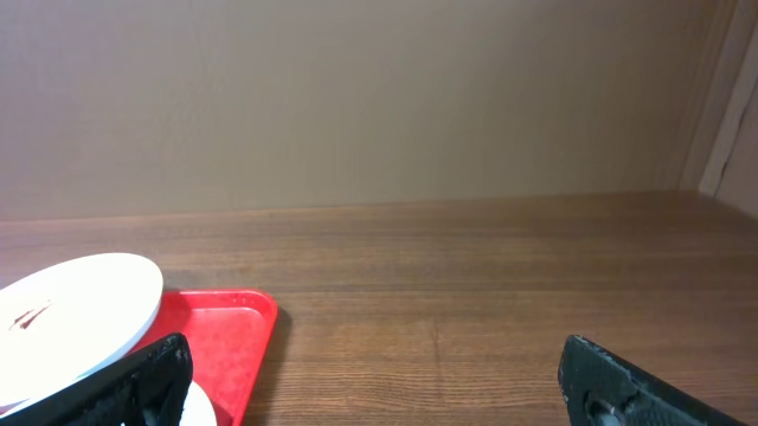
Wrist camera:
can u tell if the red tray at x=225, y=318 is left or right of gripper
Left.
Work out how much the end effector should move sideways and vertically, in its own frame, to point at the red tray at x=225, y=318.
Left: 0.152 m, then down: 0.187 m.
